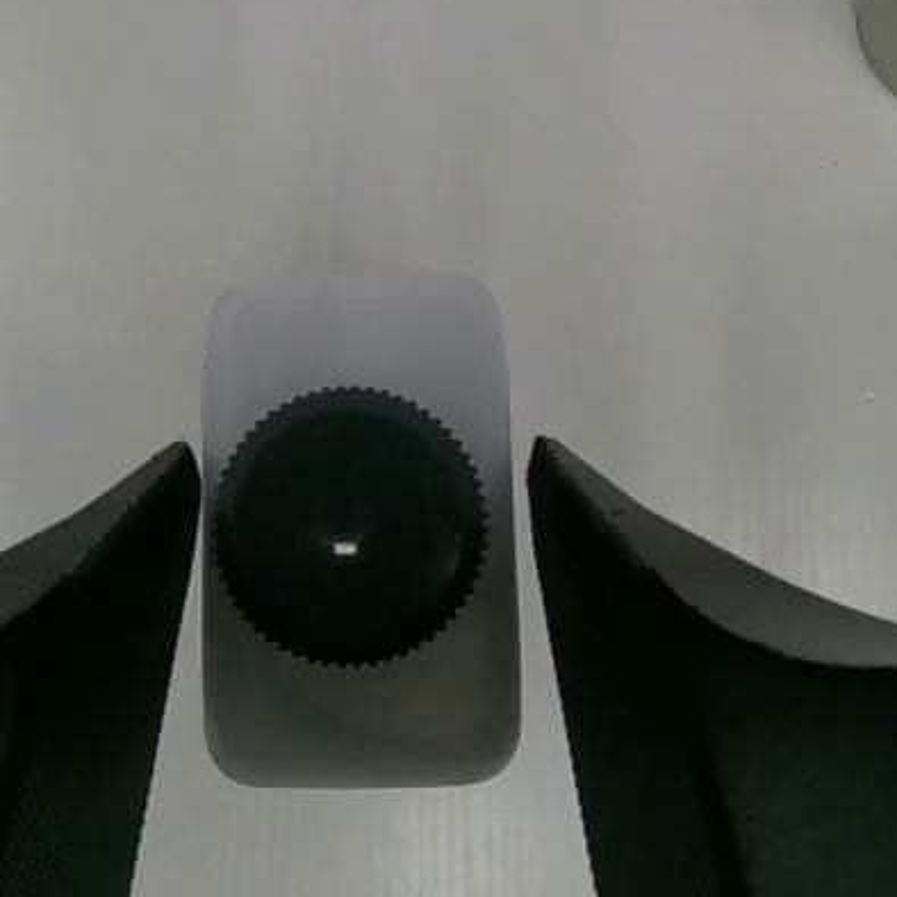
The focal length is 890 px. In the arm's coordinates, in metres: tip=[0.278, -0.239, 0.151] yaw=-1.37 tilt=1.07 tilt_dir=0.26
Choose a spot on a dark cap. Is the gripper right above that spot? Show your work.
Dark cap: pixel (354, 529)
Spot straight below the gripper: (361, 463)
Offset right in the picture ≈ 0.001 m
Offset up in the picture ≈ -0.010 m
Picture right, in the arm's axes = (cos(yaw), sin(yaw)) = (cos(-1.37), sin(-1.37)) = (0.199, -0.980)
Picture up, in the arm's axes = (-sin(yaw), cos(yaw)) = (0.980, 0.199)
Move = offset right × picture right + offset up × picture up = 0.001 × (0.199, -0.980) + (-0.010) × (0.980, 0.199) = (-0.010, -0.003) m
New position = tip + move = (0.278, -0.239) + (-0.010, -0.003) = (0.268, -0.242) m
Length of the move = √((-0.010)² + (-0.003)²) = 0.010 m
Lined up (within 0.02 m)? 0.010 < 0.02, so yes
